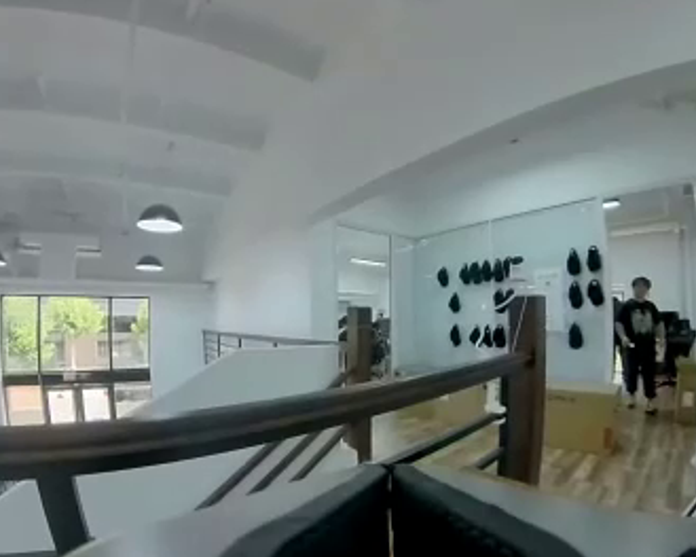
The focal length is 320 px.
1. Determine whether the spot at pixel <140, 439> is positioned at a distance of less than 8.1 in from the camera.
No.
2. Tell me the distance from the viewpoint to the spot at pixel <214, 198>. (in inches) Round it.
204 in.
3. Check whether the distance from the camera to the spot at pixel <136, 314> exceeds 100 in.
Yes.
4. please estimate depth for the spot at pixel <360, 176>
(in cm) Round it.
237 cm.
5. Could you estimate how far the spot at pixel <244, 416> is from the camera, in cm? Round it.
55 cm.
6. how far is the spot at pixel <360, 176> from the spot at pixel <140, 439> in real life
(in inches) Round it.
88 in.
